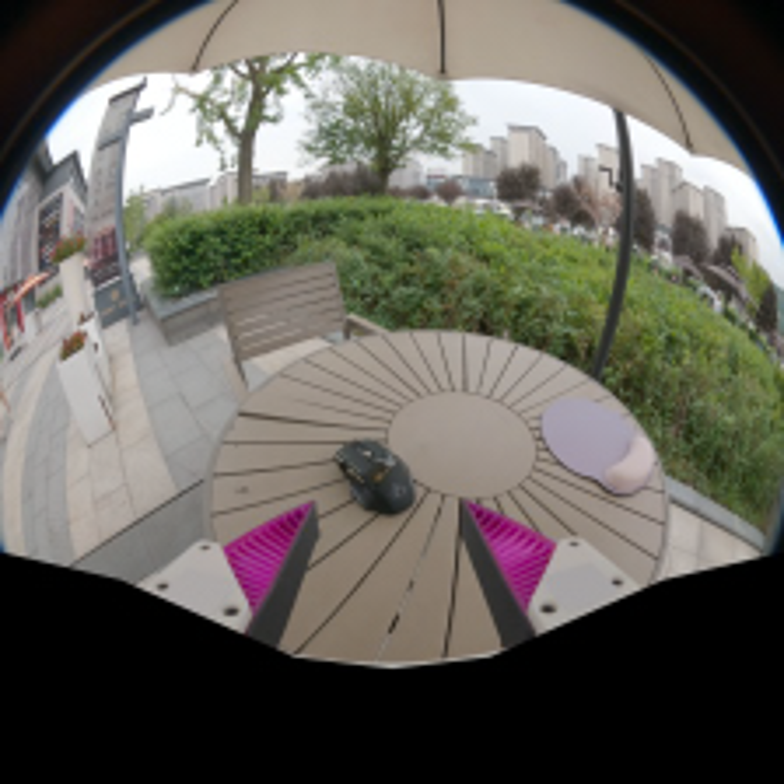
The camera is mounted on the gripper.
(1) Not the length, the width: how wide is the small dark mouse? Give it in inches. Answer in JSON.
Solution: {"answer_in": 3.0}
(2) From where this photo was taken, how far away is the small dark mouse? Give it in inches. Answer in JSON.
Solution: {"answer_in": 14.1}
